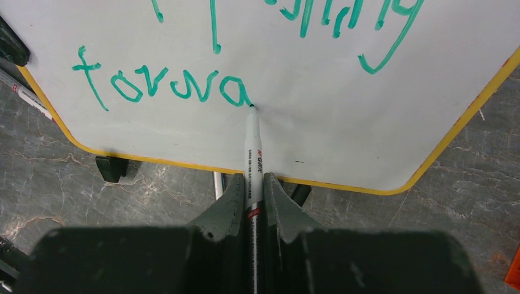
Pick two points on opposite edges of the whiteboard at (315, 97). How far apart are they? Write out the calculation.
Actual size ≈ 30.1 cm
Edges: (40, 97), (487, 97)
Size in the image = 487 − 40 = 447 px
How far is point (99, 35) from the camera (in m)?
0.157
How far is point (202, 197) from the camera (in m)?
0.262
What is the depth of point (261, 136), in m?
0.199
